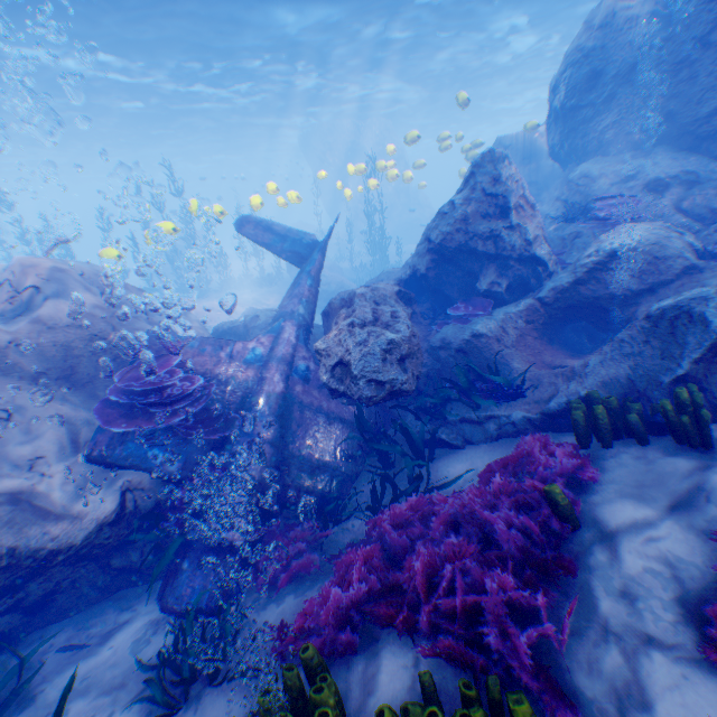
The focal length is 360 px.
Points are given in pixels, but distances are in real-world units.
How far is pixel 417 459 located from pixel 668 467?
3.61m

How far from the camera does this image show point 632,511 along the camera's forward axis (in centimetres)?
365

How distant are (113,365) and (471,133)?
6199cm

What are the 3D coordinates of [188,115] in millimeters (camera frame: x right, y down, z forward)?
(-13634, -19483, 28797)

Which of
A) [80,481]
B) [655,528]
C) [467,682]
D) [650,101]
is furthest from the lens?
[650,101]

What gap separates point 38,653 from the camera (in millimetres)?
5086

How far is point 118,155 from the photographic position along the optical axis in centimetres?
3909

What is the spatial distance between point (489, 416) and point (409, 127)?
156 ft

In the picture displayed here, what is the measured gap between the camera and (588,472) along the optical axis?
421 centimetres

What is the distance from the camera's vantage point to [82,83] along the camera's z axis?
20.5 meters

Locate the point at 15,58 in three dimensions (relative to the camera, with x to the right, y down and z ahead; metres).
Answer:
(-16.31, -14.24, 17.03)

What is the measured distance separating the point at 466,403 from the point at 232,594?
16.0 ft

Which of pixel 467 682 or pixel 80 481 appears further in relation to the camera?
pixel 80 481

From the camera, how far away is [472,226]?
8.15m

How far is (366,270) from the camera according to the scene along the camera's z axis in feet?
96.1

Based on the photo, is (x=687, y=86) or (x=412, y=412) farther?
(x=687, y=86)

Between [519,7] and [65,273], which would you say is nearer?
[65,273]

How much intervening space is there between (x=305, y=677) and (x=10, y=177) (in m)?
63.2

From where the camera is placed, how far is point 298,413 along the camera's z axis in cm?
706

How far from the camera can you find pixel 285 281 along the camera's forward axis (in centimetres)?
2664

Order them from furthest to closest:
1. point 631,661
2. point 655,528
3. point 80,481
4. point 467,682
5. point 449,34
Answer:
point 449,34 → point 80,481 → point 655,528 → point 631,661 → point 467,682

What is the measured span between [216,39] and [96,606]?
75.9ft

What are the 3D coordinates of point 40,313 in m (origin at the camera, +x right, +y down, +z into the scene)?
(-5.79, -0.83, 6.54)
